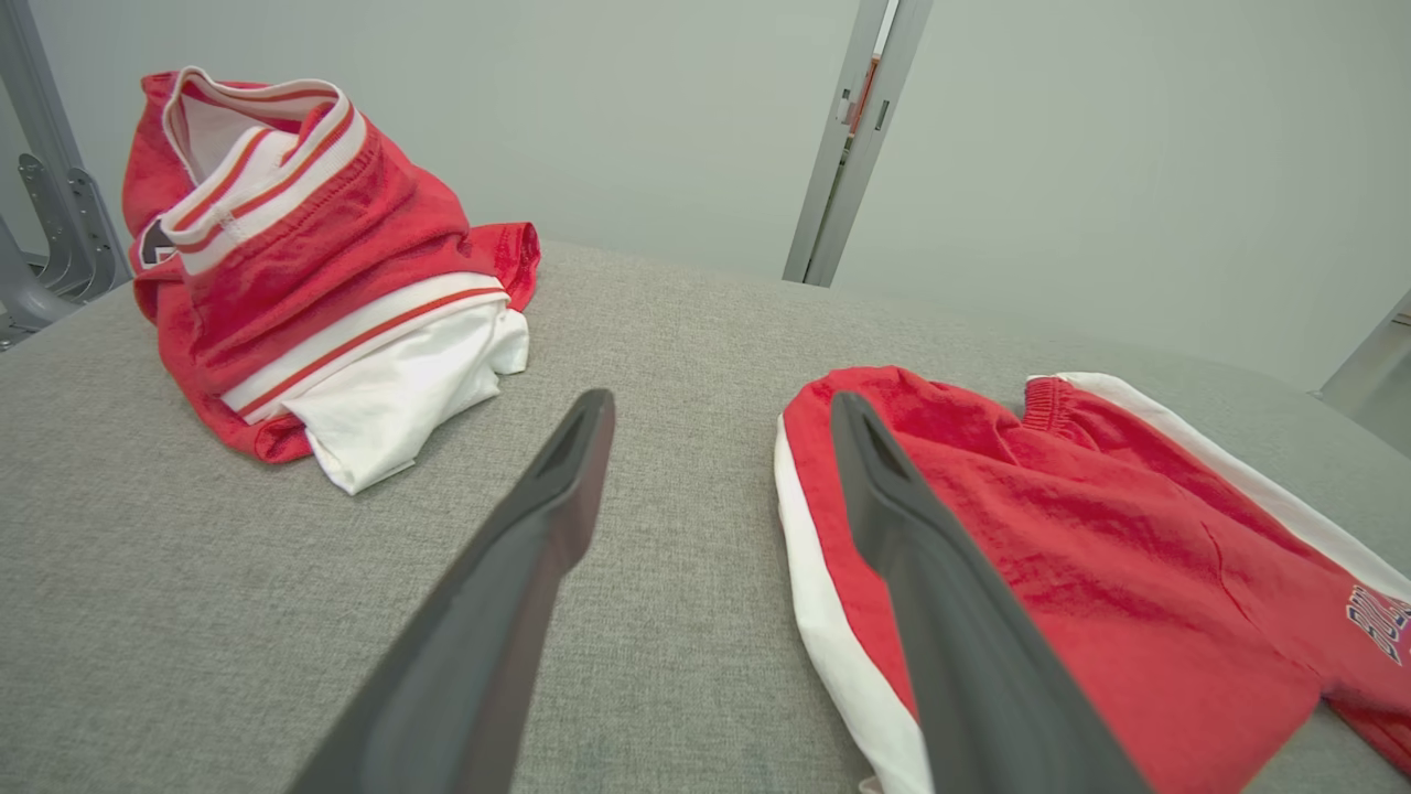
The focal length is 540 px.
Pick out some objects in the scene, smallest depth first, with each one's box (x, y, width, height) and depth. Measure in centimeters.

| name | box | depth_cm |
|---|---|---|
| red and white jacket | [775, 367, 636, 427] | 20.0 |
| red and white jacket | [122, 67, 417, 426] | 21.0 |

